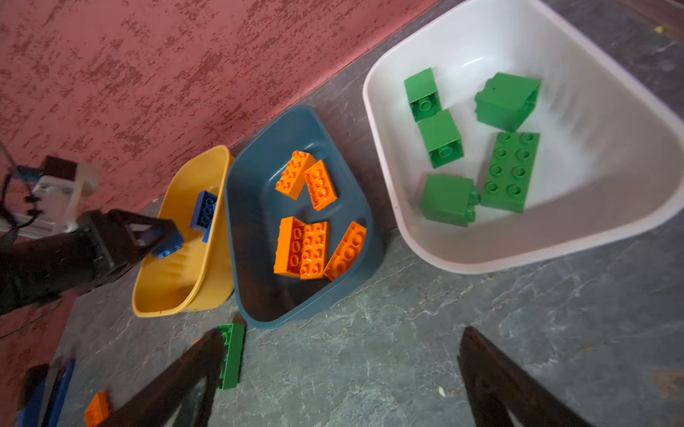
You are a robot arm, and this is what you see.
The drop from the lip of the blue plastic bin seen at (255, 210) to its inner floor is 6 cm.
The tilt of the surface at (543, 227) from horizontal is 4°.
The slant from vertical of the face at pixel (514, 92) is 89°.
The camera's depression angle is 53°.
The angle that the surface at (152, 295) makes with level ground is 83°.
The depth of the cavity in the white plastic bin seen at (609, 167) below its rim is 6 cm.
